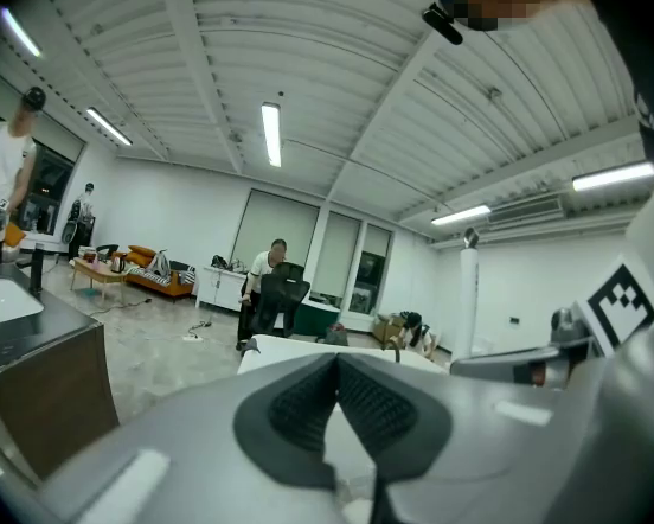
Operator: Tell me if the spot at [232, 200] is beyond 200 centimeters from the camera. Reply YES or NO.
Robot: YES
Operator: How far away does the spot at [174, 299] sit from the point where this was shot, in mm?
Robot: 2595 millimeters
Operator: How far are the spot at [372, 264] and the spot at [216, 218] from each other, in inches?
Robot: 138.5 inches
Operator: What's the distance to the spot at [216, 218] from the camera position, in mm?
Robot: 3229 millimeters
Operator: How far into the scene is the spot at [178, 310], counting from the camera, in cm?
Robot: 226.6 centimeters
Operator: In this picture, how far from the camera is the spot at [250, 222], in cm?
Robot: 346.0 centimeters
